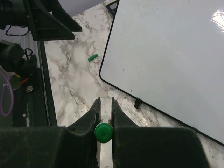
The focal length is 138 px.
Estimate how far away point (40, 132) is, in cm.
3.6
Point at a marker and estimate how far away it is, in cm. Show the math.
Location: (104, 132)
Edge pixels: (101, 122), (106, 142)
Span in the image = sqrt((106 - 101)**2 + (142 - 122)**2) = 21 px
True span ~ 1.1 cm
Distance = focal length * true span / span in the image = 138 * 1.1 / 21 = 7.2 cm
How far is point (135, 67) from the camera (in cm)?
36.8
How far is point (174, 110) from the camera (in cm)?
32.7
